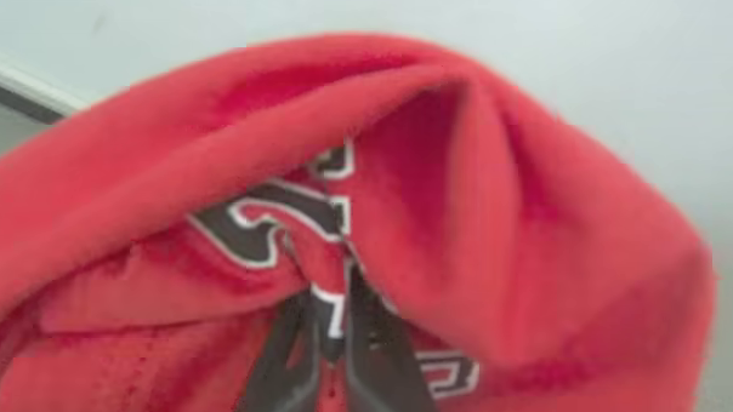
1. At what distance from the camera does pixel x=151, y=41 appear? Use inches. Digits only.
21.1
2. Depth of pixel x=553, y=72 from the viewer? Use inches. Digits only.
18.6
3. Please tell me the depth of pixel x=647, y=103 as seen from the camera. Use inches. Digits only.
18.5
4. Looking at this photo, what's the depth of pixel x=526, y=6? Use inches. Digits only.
17.6
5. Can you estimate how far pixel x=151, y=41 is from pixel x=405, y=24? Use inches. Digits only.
9.2
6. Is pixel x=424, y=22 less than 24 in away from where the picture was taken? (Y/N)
Y
